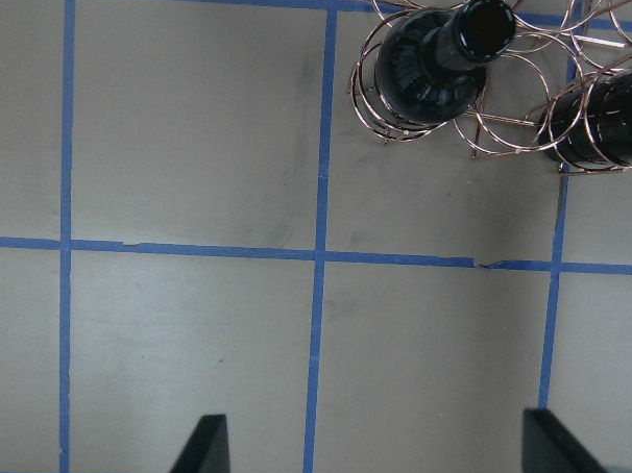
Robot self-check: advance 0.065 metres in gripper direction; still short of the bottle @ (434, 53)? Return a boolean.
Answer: True
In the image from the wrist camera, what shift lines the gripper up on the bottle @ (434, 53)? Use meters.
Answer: 0.040 metres to the right; 0.151 metres up.
